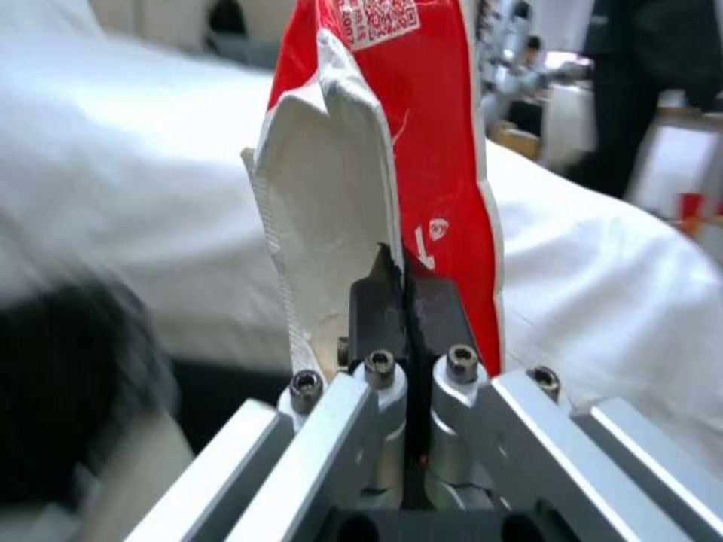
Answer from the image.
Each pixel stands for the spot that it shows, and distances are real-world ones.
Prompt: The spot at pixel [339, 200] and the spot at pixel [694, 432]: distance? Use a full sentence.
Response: The spot at pixel [694, 432] lies at a distance from the spot at pixel [339, 200] of about 55.9 cm.

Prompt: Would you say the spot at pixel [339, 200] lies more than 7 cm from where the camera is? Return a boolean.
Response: True

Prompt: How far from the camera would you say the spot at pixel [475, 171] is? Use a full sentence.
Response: The distance between the camera and the spot at pixel [475, 171] comes out to 16.1 cm.

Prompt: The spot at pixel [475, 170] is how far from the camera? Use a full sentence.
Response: The spot at pixel [475, 170] sits 16.1 cm from the camera.

